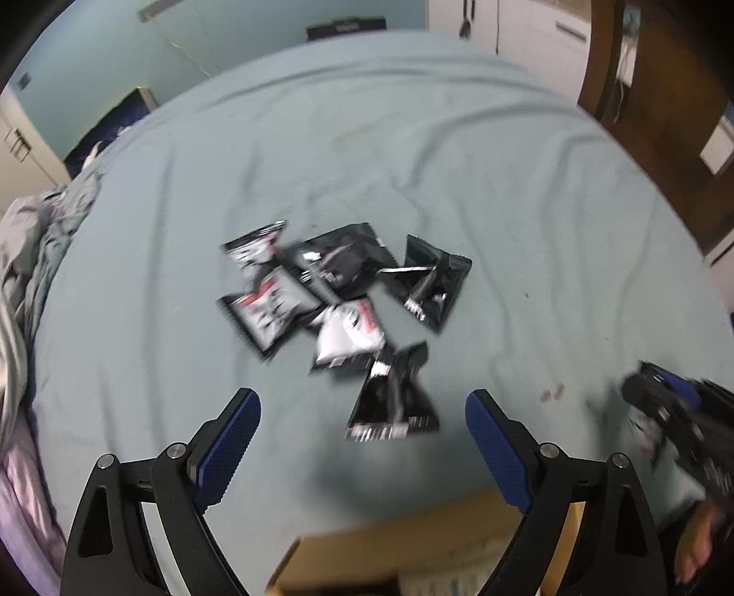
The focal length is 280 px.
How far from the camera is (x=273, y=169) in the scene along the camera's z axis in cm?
28.7

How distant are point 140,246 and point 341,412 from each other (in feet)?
1.032

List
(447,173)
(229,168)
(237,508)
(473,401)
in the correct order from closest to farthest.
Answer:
(473,401)
(237,508)
(447,173)
(229,168)

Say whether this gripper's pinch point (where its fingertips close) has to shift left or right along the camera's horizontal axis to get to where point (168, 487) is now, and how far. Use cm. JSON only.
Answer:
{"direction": "left", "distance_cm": 5.2}

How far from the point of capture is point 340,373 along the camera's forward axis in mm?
203

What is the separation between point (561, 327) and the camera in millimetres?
202

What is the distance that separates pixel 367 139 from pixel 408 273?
0.202m

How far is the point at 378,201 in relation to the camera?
25.6 centimetres

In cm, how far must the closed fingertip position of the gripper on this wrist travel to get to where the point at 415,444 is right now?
8.6

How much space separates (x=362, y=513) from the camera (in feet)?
0.541

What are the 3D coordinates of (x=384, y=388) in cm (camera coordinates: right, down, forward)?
(1.3, 4.6, 17.0)

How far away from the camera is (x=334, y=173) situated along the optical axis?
0.905 ft

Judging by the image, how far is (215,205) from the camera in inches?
10.80

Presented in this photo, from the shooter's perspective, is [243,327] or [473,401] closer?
[473,401]

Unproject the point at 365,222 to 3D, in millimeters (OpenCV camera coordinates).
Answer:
(1, -82, 248)

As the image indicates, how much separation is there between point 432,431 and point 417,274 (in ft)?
0.378

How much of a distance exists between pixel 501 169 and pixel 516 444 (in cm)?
30.3

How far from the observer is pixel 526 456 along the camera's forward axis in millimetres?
66

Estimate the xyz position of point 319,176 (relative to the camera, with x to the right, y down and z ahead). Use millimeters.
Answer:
(-47, -146, 276)

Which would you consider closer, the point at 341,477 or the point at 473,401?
the point at 473,401

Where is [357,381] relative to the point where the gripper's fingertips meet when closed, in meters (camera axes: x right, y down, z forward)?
(-0.005, 0.014, 0.070)

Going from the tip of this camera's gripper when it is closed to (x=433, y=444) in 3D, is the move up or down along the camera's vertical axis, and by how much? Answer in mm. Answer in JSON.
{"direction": "down", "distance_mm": 58}

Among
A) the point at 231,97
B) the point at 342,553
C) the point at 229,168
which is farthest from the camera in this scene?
the point at 231,97

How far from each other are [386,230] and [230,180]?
0.206m

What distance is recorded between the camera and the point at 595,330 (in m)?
0.197

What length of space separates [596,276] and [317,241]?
0.272 meters
